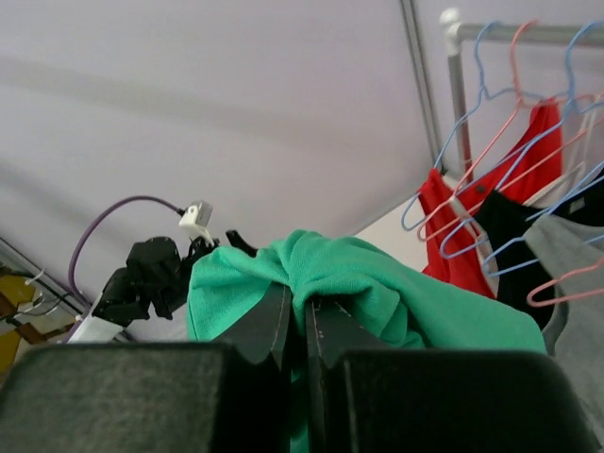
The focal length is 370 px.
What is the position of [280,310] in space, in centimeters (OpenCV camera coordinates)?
(-0.6, 2.1, 9.7)

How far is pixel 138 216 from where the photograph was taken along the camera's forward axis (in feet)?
2.77

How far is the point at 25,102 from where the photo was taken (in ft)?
2.16

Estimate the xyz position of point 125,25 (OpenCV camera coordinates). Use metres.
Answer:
(-0.322, -0.375, 0.662)

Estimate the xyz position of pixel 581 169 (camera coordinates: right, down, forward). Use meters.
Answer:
(0.448, -0.100, 0.586)

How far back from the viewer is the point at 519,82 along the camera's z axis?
69.8cm

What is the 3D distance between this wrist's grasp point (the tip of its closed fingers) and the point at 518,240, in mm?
441

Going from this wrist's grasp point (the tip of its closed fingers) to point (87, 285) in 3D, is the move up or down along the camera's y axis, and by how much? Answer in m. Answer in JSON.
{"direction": "down", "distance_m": 0.113}

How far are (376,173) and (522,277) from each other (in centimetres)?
58.1

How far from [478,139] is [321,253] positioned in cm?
93.5

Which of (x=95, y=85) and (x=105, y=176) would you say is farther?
(x=105, y=176)

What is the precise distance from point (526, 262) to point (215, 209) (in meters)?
0.67

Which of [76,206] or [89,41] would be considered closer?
[89,41]

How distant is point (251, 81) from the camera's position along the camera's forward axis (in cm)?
79.6

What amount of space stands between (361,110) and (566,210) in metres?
0.55

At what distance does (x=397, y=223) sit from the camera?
1.01 m

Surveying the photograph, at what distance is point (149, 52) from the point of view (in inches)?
27.40

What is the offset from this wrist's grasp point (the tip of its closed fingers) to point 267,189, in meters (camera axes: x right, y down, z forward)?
(-0.089, -0.125, 0.787)

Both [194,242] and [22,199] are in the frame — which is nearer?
[194,242]

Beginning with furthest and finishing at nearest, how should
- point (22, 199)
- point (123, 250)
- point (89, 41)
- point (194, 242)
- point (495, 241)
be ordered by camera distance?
point (123, 250)
point (22, 199)
point (89, 41)
point (194, 242)
point (495, 241)

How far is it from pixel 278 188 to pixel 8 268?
61.8cm

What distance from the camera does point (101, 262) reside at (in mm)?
866

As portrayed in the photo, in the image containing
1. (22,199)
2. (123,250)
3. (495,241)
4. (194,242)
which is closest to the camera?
(495,241)

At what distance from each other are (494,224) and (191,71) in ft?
2.06

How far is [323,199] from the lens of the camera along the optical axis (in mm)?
1019

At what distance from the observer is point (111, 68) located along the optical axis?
685mm

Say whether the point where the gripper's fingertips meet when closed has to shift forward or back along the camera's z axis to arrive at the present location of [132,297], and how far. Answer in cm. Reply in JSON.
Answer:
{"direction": "forward", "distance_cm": 40.7}
